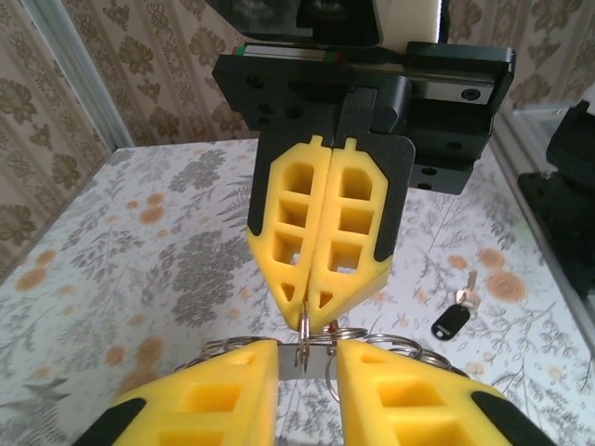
Looking through the camera, the surface at <471, 37> is about 59cm away.
The scene depth at the surface at <558, 324> is 35cm.
The surface at <580, 87> is at a depth of 63cm.
Comparing how far the surface at <311, 88> and the surface at <166, 413> are from the camera, the nearer is the surface at <166, 413>.
